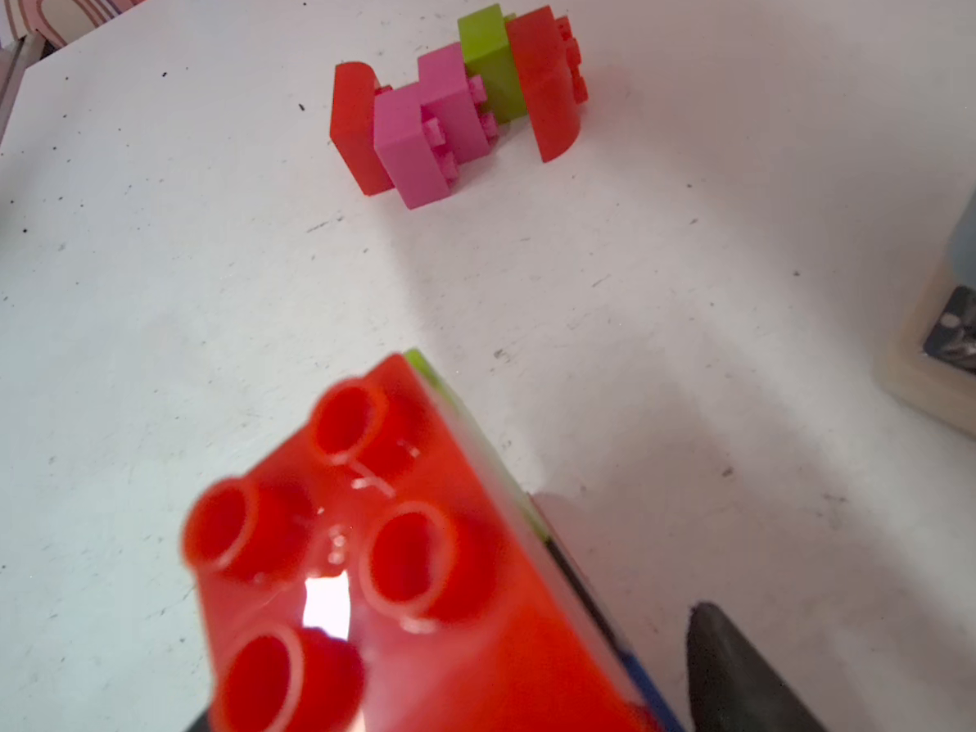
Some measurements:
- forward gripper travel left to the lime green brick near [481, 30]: 19.5 centimeters
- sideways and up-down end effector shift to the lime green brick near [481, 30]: Left 1.4 centimeters, up 8.7 centimeters
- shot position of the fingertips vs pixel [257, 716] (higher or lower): Higher
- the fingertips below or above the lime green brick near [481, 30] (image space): Below
